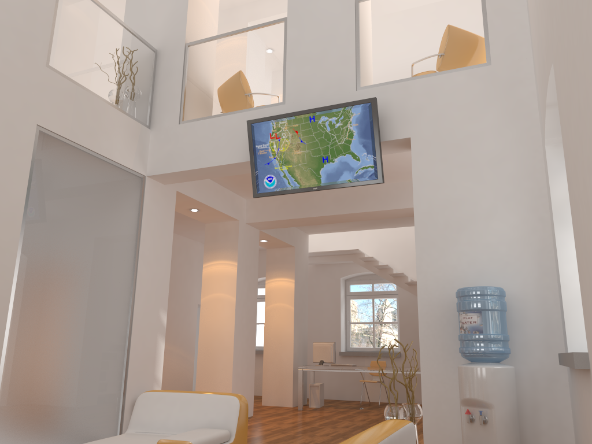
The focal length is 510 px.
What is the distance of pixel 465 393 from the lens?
385 centimetres

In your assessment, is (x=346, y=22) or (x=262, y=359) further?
(x=262, y=359)

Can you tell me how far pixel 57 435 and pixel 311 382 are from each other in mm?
5925

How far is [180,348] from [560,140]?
8.74 metres

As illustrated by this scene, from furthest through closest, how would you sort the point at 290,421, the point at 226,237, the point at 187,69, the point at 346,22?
the point at 226,237 → the point at 290,421 → the point at 187,69 → the point at 346,22

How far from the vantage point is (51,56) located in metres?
5.01

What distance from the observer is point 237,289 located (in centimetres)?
790

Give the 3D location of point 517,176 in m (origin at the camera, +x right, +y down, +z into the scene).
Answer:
(1.92, -0.39, 4.44)

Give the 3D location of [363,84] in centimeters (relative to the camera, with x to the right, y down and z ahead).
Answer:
(69, -142, 528)

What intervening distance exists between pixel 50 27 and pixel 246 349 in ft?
17.0

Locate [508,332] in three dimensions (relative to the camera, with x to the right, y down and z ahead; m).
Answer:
(1.73, 0.90, 4.18)

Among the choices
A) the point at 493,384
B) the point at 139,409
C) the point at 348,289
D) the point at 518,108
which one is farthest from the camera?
the point at 348,289

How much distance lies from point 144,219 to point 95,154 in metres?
0.99

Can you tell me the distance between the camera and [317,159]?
511 cm

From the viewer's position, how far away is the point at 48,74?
194 inches

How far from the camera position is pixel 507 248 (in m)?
4.34

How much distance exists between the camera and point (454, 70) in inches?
193

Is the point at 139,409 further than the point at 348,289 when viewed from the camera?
No

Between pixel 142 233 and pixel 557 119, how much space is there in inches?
174

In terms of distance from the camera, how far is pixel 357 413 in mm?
8566

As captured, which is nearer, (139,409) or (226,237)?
(139,409)

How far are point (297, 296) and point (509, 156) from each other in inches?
242

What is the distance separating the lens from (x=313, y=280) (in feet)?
38.9
